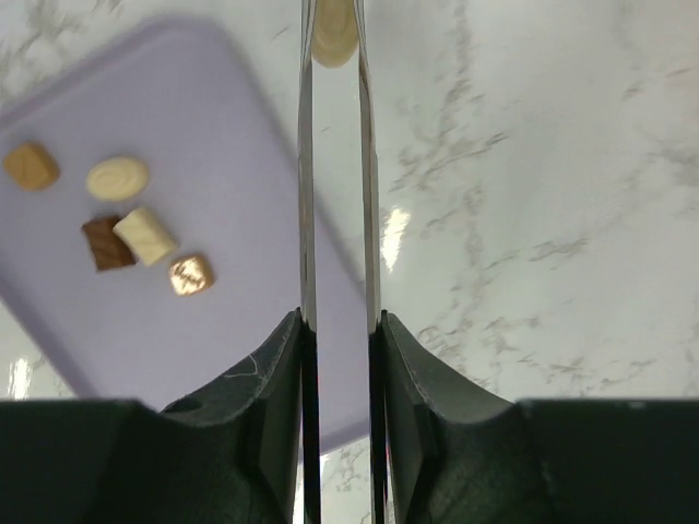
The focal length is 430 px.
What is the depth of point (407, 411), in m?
0.078
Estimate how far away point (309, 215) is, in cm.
28.0
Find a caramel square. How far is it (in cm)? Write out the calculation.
Position in the image: (190, 272)
Edges: (170, 281), (210, 268)
Apparent size = √((210 - 170)² + (281 - 268)²) = 42 px
True size ≈ 2.8 cm
Depth = focal length · true size / apparent size = 430 · 2.8 / 42 = 28.7 cm
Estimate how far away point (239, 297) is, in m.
0.299
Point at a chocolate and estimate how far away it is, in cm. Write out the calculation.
Position in the image: (113, 253)
Edges: (99, 219), (117, 268)
Apparent size = √((117 - 99)² + (268 - 219)²) = 52 px
True size ≈ 3.3 cm
Depth = focal length · true size / apparent size = 430 · 3.3 / 52 = 27.3 cm
